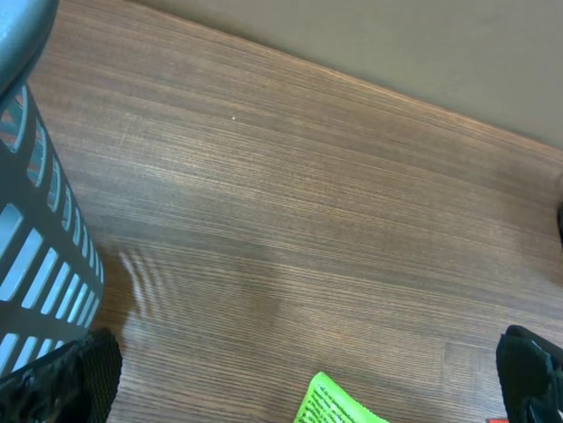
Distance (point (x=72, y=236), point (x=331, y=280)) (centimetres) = 22.1
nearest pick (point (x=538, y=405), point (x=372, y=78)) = point (x=538, y=405)
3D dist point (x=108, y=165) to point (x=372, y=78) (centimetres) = 31.0
